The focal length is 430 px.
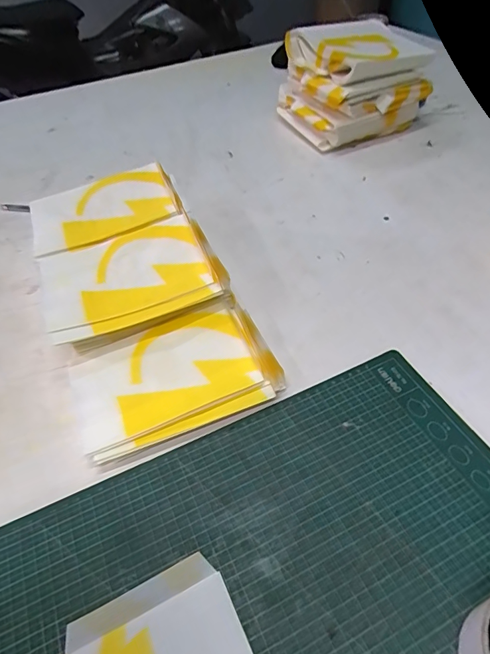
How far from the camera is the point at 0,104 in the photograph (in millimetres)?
1240

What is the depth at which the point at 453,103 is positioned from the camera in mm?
906

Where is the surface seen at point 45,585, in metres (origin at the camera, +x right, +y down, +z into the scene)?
(-0.152, 0.197, 0.324)

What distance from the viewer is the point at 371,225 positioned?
618 mm

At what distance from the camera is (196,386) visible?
0.414 metres

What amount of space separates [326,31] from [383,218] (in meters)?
0.424

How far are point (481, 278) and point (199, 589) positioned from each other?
0.463 m

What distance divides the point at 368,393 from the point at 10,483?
0.346 m

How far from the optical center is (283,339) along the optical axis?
474mm

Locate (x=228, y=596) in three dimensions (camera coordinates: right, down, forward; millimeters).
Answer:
(-12, 196, 310)

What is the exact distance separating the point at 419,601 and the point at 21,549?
0.307 m

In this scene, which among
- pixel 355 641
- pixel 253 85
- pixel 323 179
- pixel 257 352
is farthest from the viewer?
pixel 253 85

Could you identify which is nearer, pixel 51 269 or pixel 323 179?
pixel 51 269

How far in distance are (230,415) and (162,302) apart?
0.453 ft

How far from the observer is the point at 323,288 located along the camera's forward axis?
0.527 metres

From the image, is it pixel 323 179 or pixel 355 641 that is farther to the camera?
pixel 323 179

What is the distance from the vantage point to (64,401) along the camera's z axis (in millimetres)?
432

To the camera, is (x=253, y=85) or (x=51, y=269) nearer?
(x=51, y=269)

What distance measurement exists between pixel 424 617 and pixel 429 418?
0.532 feet

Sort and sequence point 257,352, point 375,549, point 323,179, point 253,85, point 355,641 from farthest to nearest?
point 253,85
point 323,179
point 257,352
point 375,549
point 355,641

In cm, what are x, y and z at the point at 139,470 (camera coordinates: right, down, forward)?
(-9.5, 12.9, 38.3)

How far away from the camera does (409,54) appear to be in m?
0.742

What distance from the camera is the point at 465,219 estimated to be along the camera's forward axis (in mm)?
619
